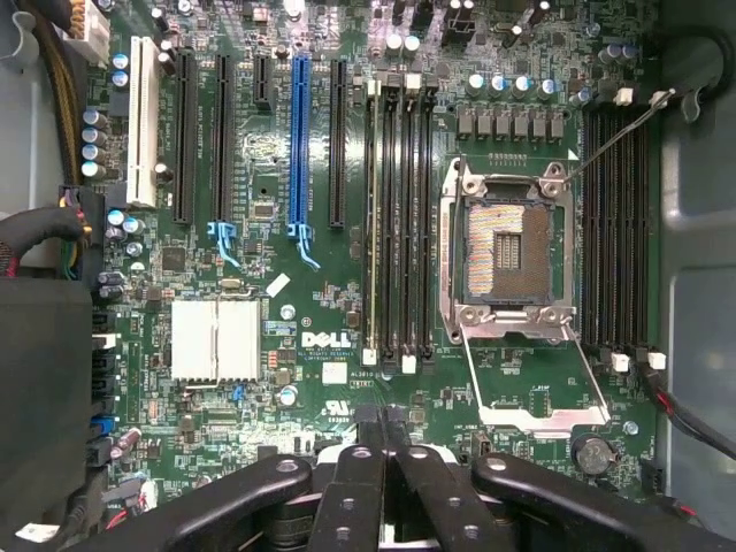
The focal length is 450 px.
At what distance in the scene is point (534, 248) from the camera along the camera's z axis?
25.3 centimetres

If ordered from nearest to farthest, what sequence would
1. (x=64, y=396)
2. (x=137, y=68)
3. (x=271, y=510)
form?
(x=271, y=510) < (x=64, y=396) < (x=137, y=68)

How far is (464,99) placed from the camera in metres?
0.254

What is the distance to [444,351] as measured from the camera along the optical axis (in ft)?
0.826

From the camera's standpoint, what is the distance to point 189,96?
240 millimetres

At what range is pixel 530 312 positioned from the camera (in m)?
0.253

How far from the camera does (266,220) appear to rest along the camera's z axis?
24.7 centimetres

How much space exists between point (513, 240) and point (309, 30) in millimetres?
163

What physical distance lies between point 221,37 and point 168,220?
4.12 inches

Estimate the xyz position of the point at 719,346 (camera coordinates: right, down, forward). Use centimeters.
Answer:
(17.5, 3.2, 22.3)

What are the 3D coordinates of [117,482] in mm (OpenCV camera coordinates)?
(-132, 107, 238)

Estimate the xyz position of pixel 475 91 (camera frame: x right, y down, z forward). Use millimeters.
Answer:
(60, -105, 250)

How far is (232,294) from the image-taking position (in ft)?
0.802

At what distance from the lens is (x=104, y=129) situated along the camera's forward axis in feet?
0.790

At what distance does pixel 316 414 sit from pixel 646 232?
0.212m

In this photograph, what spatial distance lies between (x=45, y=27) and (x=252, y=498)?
9.15 inches

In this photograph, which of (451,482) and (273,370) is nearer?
(451,482)

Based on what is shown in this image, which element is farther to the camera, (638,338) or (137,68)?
(638,338)

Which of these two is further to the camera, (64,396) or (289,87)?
(289,87)

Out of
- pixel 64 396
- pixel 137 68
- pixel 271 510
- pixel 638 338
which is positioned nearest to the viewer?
pixel 271 510

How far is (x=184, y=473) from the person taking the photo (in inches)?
9.54

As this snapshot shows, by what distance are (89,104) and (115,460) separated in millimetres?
191

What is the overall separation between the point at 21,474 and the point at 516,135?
277 millimetres
